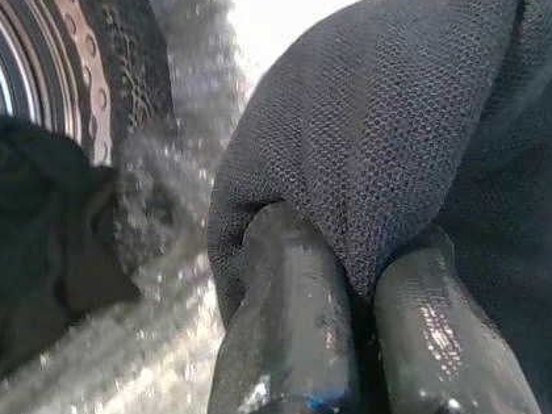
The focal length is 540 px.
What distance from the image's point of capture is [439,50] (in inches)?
2.97

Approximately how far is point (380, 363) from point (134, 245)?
0.258m

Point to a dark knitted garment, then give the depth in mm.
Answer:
(437, 105), 73 mm

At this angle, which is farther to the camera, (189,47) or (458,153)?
(189,47)

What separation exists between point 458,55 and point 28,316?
0.278 m

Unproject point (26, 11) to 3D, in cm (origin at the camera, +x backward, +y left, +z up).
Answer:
(-59.3, 28.0, 22.1)

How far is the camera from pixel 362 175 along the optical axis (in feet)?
0.243

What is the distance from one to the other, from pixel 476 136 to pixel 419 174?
0.072ft

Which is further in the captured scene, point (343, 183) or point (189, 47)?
point (189, 47)

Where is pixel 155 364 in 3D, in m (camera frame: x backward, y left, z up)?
(-0.183, 0.040, -0.052)

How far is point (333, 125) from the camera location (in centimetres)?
8.0

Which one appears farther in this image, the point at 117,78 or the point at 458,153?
the point at 117,78

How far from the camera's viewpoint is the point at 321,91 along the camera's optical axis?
85 millimetres

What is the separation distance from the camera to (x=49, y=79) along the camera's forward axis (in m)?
0.628

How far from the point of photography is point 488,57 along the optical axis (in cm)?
7.5

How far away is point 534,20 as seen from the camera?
0.079 meters

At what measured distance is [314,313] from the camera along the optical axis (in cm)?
6.3

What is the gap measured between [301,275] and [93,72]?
621 mm
